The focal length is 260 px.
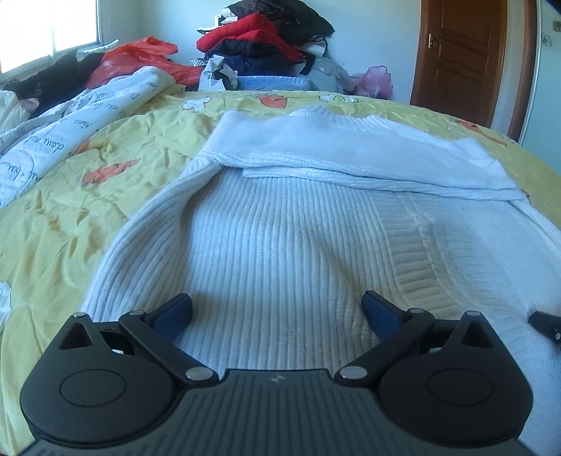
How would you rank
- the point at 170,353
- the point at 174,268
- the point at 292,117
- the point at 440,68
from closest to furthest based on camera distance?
the point at 170,353, the point at 174,268, the point at 292,117, the point at 440,68

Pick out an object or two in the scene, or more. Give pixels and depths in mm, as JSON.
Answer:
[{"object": "white printed quilt", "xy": [70, 129], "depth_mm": 311}, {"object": "bed", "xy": [105, 196], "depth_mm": 233}]

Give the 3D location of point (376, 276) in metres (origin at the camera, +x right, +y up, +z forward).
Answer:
(0.064, -0.028, 0.157)

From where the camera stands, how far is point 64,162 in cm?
29.4

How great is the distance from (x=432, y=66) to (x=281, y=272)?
2.40 m

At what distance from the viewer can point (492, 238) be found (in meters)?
0.19

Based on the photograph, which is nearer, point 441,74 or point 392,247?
point 392,247

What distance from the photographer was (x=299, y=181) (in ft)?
0.80

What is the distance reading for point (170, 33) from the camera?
1816 mm

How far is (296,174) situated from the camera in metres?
0.25

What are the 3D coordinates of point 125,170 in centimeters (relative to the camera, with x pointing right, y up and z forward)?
(-18.5, 7.7, 27.5)

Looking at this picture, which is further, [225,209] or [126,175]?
[126,175]

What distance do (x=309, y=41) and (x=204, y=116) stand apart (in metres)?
1.60

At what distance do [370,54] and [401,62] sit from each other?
0.28 m

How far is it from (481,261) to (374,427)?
19.4 centimetres

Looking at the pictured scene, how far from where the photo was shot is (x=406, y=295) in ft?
0.48

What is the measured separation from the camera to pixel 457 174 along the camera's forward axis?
252 mm

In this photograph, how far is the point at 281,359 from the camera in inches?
4.67
